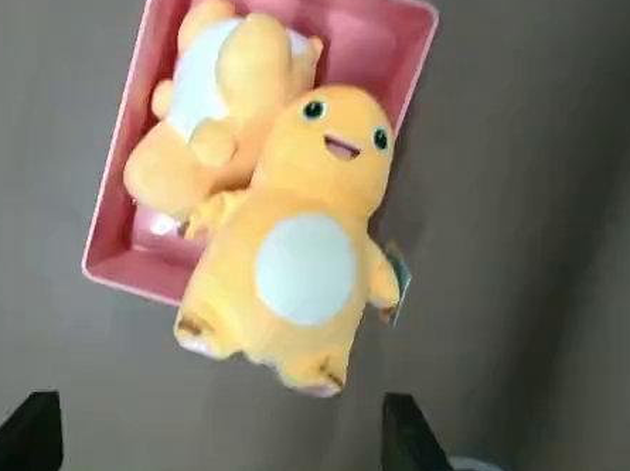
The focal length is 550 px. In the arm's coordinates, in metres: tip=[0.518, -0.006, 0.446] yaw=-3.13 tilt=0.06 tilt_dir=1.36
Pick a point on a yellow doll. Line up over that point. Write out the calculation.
Yellow doll: at (290, 266)
Going straight down, the gripper lands at: (254, 227)
Gap right in the picture ~ 0.028 m
Gap up in the picture ~ -0.025 m
Picture right, in the arm's axes = (cos(yaw), sin(yaw)) = (cos(-3.13), sin(-3.13)) = (-1.000, -0.012)
Picture up, in the arm's axes = (-sin(yaw), cos(yaw)) = (0.012, -1.000)
Move = gap right * picture right + gap up * picture up = 0.028 * (-1.000, -0.012) + (-0.025) * (0.012, -1.000) = (-0.028, 0.025) m
New position = tip + move = (0.518, -0.006) + (-0.028, 0.025) = (0.490, 0.019) m
Distance to move = sqrt((-0.028)**2 + 0.025**2) = 0.038 m
Lined up before the move (within 0.02 m)? 0.038 >= 0.02, so no
